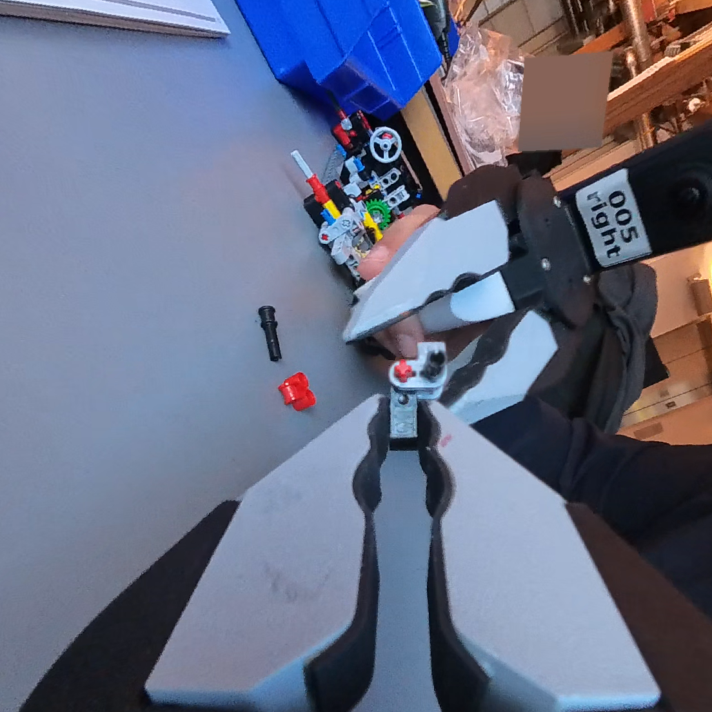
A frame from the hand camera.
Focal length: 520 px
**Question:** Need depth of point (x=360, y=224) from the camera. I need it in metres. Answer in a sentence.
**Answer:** Measured from the camera, point (x=360, y=224) is 0.351 metres away.

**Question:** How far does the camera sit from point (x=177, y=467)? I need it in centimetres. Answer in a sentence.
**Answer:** From the viewpoint of this photo, point (x=177, y=467) is 15.8 centimetres away.

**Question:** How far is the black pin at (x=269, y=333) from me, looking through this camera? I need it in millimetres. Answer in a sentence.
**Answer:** The depth of the black pin at (x=269, y=333) is 234 millimetres.

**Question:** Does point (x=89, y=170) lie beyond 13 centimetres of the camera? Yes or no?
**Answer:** Yes

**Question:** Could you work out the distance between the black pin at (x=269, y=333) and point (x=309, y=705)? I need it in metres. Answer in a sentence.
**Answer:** distance from the black pin at (x=269, y=333) to point (x=309, y=705) is roughly 0.182 metres

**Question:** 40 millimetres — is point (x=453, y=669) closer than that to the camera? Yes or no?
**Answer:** No

